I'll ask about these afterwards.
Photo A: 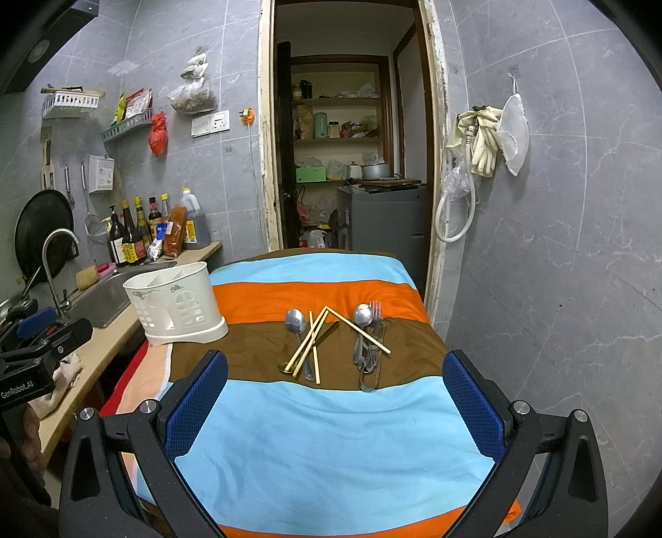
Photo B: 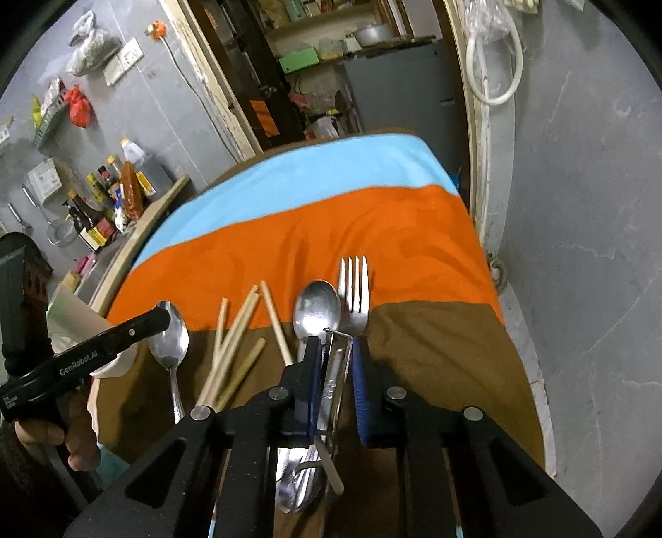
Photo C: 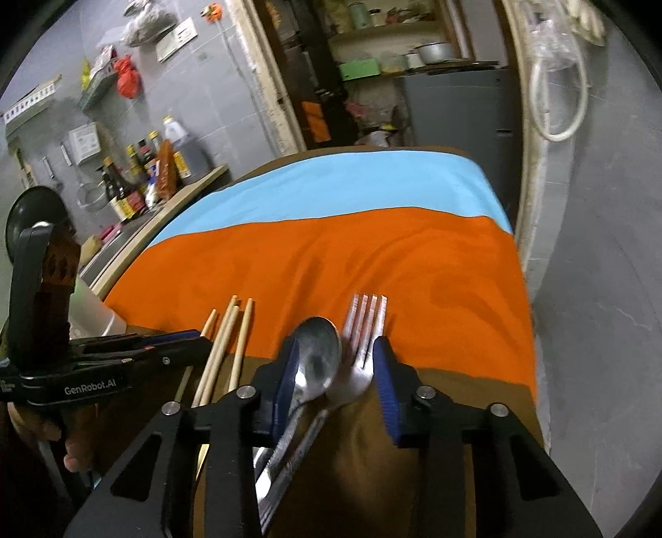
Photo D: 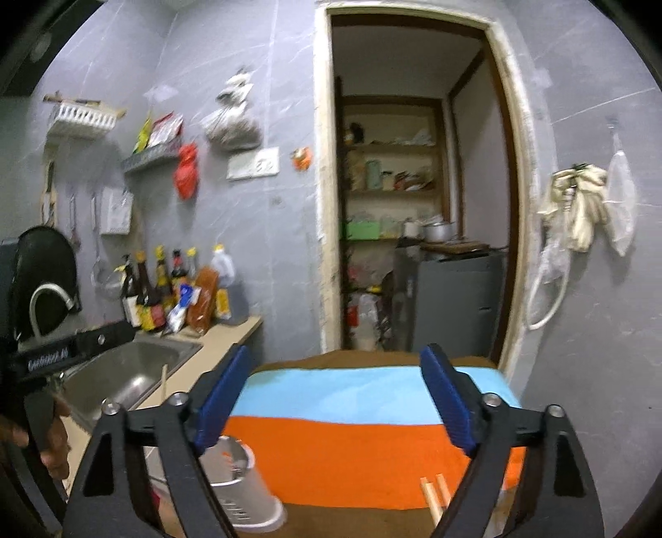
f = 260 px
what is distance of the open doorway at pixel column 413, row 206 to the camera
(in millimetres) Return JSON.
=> {"value_mm": 2008}
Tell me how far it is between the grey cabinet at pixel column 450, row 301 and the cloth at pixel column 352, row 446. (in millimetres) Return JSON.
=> {"value_mm": 993}
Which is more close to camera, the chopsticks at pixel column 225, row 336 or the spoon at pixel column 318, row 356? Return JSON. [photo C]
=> {"value": "spoon"}
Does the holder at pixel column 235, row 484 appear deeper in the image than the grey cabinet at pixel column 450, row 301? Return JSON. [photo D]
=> {"value": false}
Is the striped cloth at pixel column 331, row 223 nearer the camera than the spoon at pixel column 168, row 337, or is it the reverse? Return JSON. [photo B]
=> {"value": "spoon"}
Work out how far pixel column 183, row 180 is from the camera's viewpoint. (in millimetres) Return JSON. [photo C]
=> {"value_mm": 683}
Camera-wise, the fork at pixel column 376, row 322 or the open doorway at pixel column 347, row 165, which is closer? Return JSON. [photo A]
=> {"value": "fork"}
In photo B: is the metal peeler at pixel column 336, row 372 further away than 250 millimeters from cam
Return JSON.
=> {"value": false}
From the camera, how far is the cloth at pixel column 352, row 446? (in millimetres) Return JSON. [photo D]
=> {"value_mm": 313}
